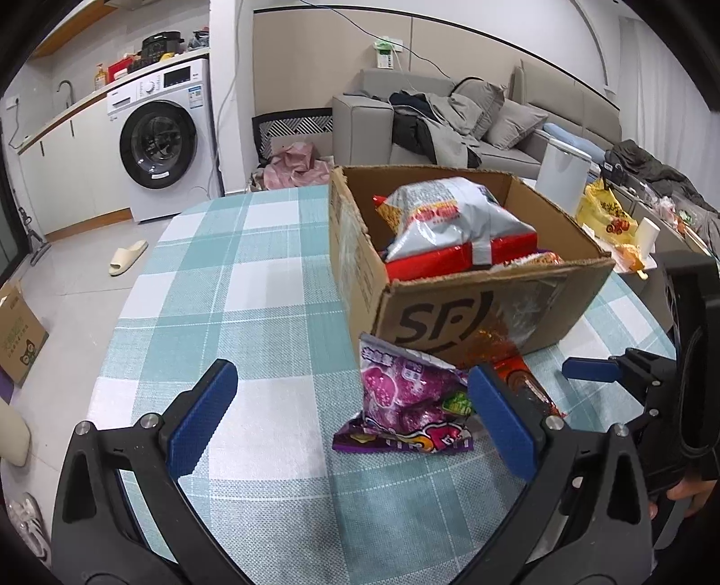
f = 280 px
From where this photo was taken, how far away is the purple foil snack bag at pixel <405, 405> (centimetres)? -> 13.0 centimetres
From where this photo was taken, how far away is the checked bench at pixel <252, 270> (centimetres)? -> 29.8 centimetres
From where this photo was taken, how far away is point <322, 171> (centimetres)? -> 162.4 centimetres
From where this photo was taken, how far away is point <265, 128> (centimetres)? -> 158.1 centimetres
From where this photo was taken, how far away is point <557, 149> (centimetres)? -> 52.5 centimetres
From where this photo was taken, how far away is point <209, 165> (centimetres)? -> 121.0 centimetres
